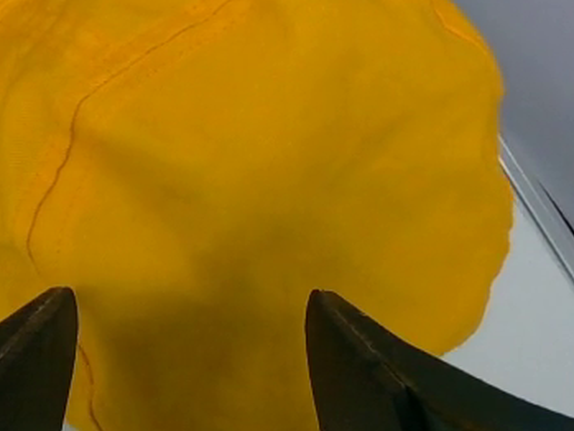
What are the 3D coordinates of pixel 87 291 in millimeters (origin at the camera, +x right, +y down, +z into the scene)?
(-48, 18, 150)

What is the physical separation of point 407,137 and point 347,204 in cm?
2.3

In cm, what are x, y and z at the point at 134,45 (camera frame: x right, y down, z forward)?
(-3.7, -4.2, 15.5)

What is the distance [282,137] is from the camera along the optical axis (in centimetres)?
15.6

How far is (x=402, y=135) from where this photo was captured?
17.2cm

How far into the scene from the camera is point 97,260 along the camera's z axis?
0.149 m

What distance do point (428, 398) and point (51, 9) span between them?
0.137 meters

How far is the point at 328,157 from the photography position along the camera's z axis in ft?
0.535

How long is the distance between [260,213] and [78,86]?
0.177 feet

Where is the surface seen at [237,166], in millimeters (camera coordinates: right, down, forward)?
(-12, -11, 152)

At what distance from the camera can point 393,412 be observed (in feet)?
0.272

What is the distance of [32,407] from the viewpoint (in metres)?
0.107

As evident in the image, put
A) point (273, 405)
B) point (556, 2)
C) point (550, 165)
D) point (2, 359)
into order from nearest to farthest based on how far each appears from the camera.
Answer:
point (2, 359) → point (273, 405) → point (556, 2) → point (550, 165)

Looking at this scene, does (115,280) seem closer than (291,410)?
Yes

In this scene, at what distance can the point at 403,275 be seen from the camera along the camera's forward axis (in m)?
0.182

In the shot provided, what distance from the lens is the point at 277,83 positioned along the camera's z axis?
0.154m

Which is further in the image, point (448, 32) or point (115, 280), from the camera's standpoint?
point (448, 32)

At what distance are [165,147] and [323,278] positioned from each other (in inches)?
2.14

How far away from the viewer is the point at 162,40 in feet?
0.507

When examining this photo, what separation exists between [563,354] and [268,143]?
1.156 ft

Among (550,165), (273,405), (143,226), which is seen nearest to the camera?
(143,226)

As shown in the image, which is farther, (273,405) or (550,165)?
(550,165)

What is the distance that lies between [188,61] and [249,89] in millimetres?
16
